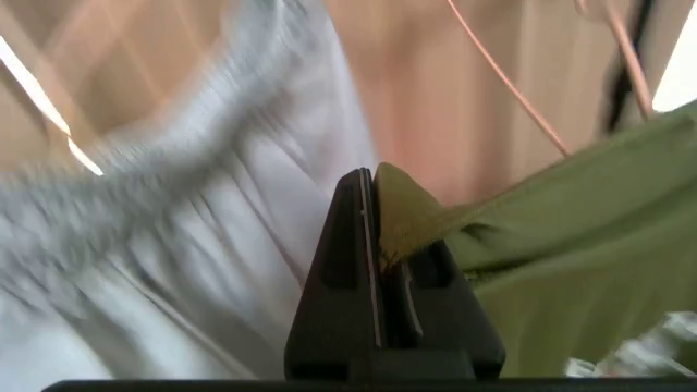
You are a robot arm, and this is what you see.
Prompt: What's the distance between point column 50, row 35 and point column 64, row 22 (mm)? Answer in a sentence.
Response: The Euclidean distance from point column 50, row 35 to point column 64, row 22 measures 20 millimeters.

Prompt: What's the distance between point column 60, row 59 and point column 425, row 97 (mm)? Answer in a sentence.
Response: The Euclidean distance from point column 60, row 59 to point column 425, row 97 measures 494 millimeters.

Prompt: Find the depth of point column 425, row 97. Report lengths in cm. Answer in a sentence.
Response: Relative to the camera, point column 425, row 97 sits at a depth of 59.8 centimeters.

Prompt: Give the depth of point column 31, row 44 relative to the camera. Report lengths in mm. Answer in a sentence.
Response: The camera sees point column 31, row 44 at a depth of 353 millimeters.

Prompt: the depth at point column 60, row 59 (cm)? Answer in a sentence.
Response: From the lens, point column 60, row 59 is about 36.9 centimeters away.

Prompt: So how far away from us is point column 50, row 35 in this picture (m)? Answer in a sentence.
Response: The distance between the lens and point column 50, row 35 is 0.358 meters.

